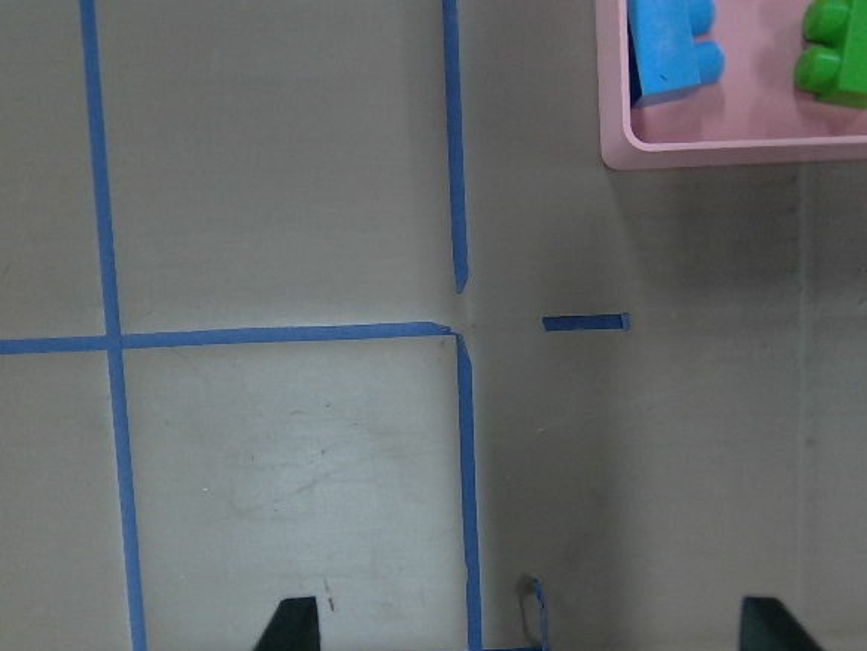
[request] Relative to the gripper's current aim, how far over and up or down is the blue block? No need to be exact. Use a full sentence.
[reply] Lining the jaws up with the blue block requires a translation of 104 millimetres right and 211 millimetres up.
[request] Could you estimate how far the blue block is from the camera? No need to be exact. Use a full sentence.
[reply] The distance between the lens and the blue block is 431 millimetres.
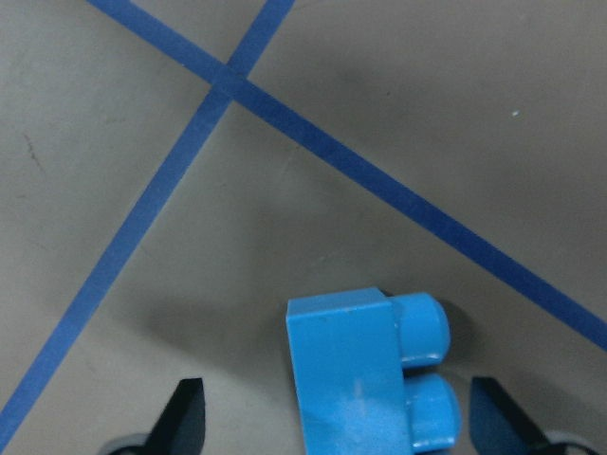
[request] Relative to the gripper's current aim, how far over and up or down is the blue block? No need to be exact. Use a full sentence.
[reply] Lining the jaws up with the blue block requires a translation of 4 millimetres right and 20 millimetres up.
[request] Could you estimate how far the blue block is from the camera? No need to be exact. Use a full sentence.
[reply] The distance between the lens and the blue block is 150 millimetres.
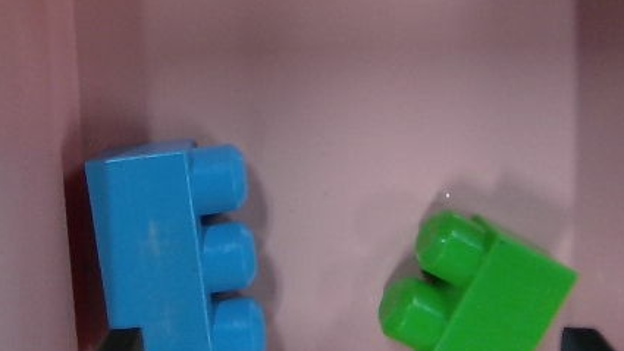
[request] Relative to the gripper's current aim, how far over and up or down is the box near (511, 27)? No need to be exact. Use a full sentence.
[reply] Lining the jaws up with the box requires a translation of 82 millimetres right and 70 millimetres up.
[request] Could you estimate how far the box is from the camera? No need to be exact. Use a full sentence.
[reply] The distance between the lens and the box is 315 millimetres.
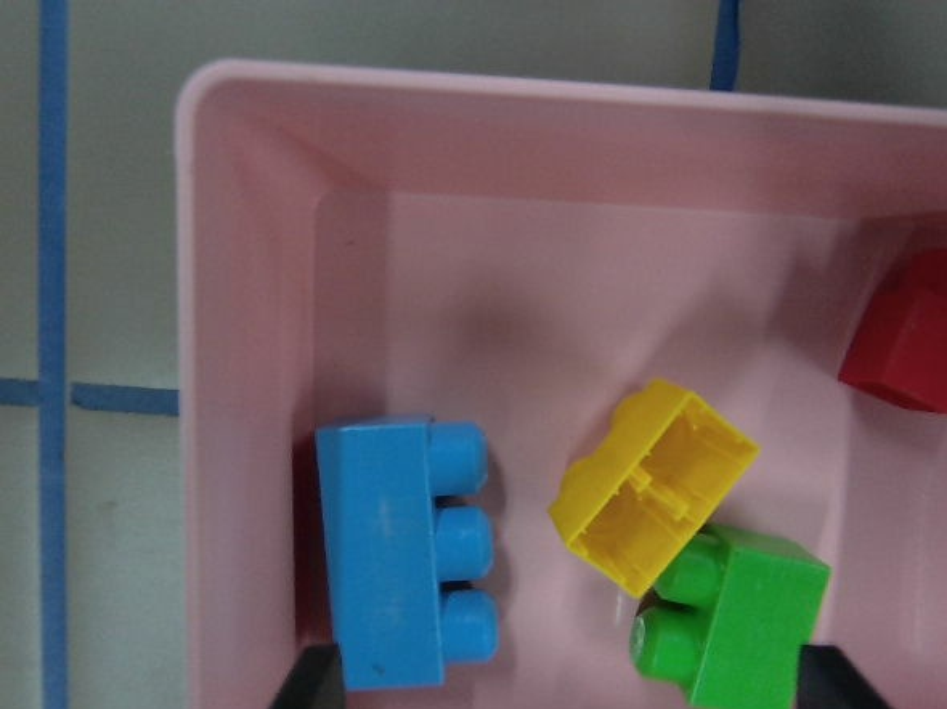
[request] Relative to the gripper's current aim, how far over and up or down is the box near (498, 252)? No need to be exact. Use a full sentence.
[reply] Lining the jaws up with the box requires a translation of 21 millimetres left and 95 millimetres up.
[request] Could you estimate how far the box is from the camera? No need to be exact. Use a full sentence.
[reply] The distance between the lens and the box is 294 millimetres.
